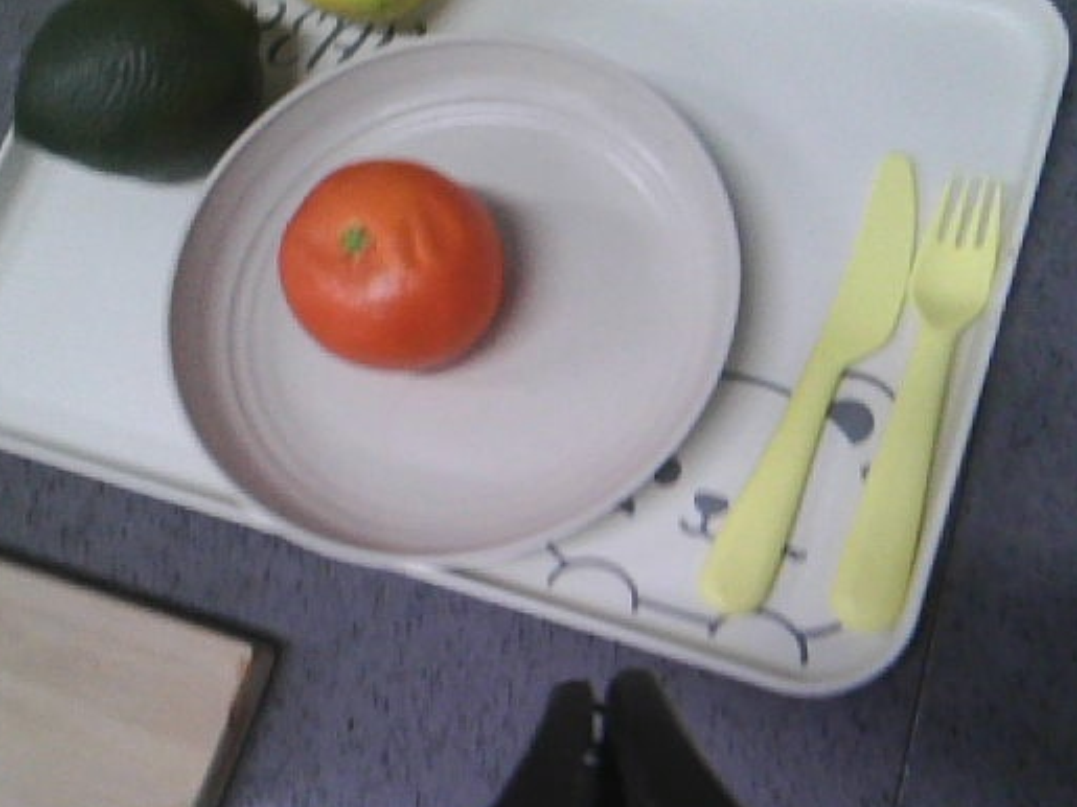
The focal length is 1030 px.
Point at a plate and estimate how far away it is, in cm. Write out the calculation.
Position in the image: (475, 460)
Edge pixels: (172, 294), (737, 309)
Size in pixels = √((737 - 172)² + (309 - 294)²) = 565 px
Real size ≈ 19.7 cm
Depth = focal length × real size / size in pixels = 1030 × 19.7 / 565 = 35.9 cm
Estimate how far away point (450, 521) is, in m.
0.350
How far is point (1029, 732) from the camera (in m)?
0.314
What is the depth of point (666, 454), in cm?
33.0
